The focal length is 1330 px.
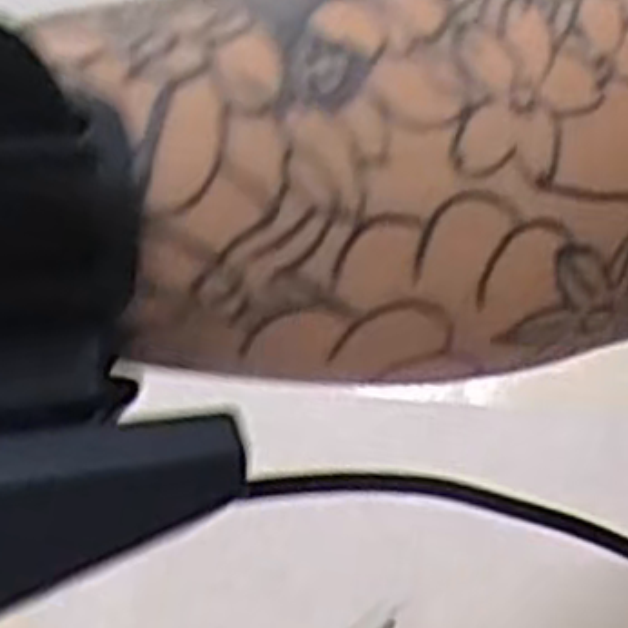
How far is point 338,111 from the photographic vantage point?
9.04 inches

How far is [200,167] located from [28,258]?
0.105 feet

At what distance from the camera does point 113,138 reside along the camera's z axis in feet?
0.701

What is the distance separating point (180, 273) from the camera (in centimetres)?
22.6

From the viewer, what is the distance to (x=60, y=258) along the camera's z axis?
21.0 cm

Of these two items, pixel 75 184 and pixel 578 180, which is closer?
pixel 75 184

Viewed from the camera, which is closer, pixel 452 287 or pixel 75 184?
pixel 75 184

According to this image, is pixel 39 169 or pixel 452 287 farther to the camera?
pixel 452 287

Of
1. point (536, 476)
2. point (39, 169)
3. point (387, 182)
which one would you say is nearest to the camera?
point (39, 169)

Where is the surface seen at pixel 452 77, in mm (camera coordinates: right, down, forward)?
(25, -43, 236)

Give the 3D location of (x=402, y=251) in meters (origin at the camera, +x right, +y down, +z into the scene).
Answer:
(0.016, -0.011, 0.238)

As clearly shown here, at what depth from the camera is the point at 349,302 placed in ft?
0.788

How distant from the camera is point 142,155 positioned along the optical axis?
8.54 inches

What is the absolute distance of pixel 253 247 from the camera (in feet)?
0.749

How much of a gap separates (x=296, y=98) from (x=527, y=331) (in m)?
0.069

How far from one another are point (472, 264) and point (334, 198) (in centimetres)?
3.2

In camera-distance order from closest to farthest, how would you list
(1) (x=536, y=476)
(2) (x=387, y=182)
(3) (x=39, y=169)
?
1. (3) (x=39, y=169)
2. (2) (x=387, y=182)
3. (1) (x=536, y=476)

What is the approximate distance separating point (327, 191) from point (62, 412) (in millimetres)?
57

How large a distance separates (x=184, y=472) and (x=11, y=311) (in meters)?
0.043

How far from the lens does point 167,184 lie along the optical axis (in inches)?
8.63

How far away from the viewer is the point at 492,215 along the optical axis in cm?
24.2

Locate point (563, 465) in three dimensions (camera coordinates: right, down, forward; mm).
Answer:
(86, 52, 458)
